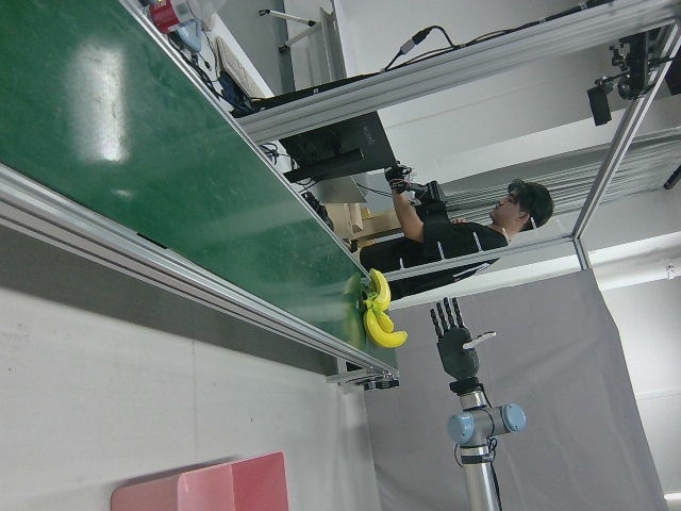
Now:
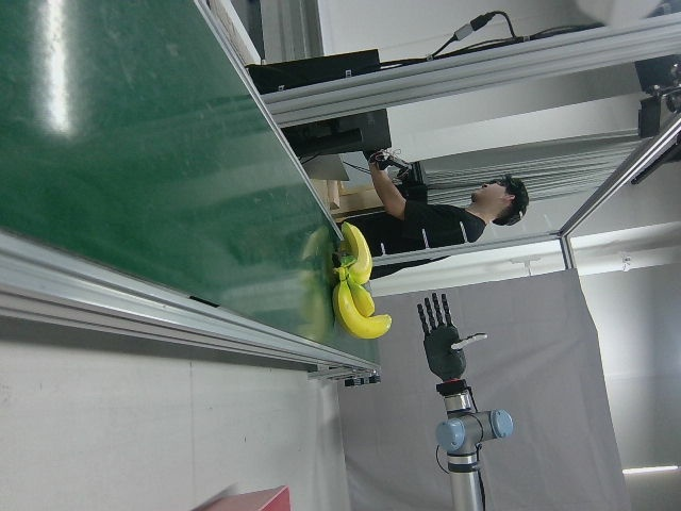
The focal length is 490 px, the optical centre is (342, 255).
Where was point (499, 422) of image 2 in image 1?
[510, 415]
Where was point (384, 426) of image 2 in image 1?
[411, 434]
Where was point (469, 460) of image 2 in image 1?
[481, 451]
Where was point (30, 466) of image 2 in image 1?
[45, 389]
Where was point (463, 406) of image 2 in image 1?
[478, 403]
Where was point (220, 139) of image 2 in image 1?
[177, 133]
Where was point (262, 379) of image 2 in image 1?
[271, 371]
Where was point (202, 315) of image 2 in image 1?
[151, 248]
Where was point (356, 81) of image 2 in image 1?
[324, 96]
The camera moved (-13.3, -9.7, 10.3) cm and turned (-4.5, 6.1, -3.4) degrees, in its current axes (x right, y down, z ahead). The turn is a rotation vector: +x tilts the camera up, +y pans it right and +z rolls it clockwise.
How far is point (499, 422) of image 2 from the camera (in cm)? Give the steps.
Match in image 1: (510, 415)
Lens distortion: small
With the camera's turn undone = (510, 415) rotated by (4.5, -6.1, 3.4) degrees = (442, 377)
Disparity in x = 442 − 499 = -57 px
Pixels from centre = 442 − 342 = 100 px
Depth = (focal length × move right − pixels from centre × move ahead) ÷ disparity = (490 × (-13.3) − 100 × 10.3) ÷ (-57) = (-6517 − 1030) ÷ (-57) = -7547 ÷ (-57) = 132.4 cm
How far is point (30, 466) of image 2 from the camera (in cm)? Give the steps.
Match in image 1: (45, 389)
Lens distortion: small
With the camera's turn undone = (45, 389) rotated by (4.5, -6.1, 3.4) degrees = (-32, 337)
Disparity in y = 337 − 466 = -129 px
Pixels from centre = 337 − 255 = 82 px
Depth = (focal length × move down − pixels from centre × move ahead) ÷ disparity = (490 × (-9.7) − 82 × 10.3) ÷ (-129) = (-4753 − 844.6) ÷ (-129) = -5597.6 ÷ (-129) = 43.4 cm
